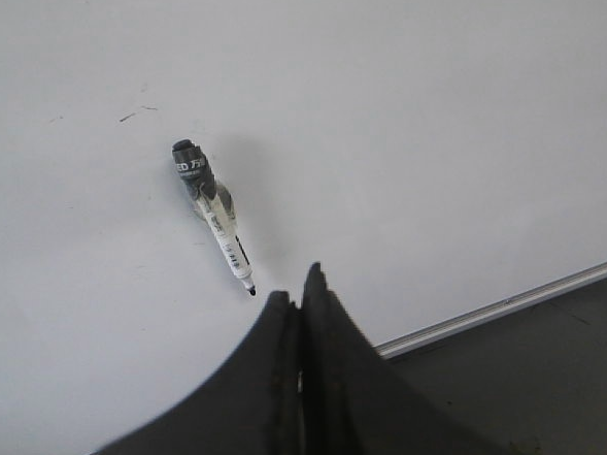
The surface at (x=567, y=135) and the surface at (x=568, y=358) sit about 92.9 cm from each other.
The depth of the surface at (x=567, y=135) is 43.7 cm.
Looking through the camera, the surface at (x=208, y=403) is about 7.3 cm away.
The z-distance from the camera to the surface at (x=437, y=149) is 41.2 cm.
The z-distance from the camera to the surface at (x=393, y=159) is 40.5 cm.
